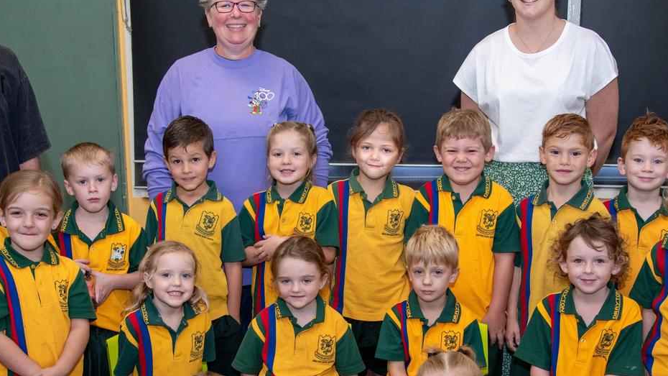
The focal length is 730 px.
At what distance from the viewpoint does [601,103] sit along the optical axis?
288 centimetres

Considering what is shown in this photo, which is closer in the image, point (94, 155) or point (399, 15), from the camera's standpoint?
point (94, 155)

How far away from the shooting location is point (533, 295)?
2.66 metres

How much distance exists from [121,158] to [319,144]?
141 cm

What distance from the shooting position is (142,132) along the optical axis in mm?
3899

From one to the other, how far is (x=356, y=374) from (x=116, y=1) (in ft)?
7.84

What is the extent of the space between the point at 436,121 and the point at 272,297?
154 cm

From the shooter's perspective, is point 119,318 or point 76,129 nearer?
point 119,318

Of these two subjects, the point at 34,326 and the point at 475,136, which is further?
the point at 475,136

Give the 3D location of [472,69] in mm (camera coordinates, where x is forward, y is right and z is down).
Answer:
(2986, 555, -477)

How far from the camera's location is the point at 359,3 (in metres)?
3.74

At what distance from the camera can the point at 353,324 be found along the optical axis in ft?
8.94

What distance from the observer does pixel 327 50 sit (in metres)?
3.80

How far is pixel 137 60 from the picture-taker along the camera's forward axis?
3.82m

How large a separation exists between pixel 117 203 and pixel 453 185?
200 centimetres

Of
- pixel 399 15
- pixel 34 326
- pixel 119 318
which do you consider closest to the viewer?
pixel 34 326

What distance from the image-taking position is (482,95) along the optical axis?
2935 mm

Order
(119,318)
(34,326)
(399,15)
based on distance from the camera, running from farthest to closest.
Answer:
(399,15), (119,318), (34,326)

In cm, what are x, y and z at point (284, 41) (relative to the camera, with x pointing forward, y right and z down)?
(380, -26, -76)

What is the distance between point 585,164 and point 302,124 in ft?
3.39

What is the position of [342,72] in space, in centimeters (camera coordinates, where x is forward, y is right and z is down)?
(382, 5, -60)

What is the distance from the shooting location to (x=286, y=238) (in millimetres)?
2662

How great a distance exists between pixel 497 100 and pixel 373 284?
855 millimetres
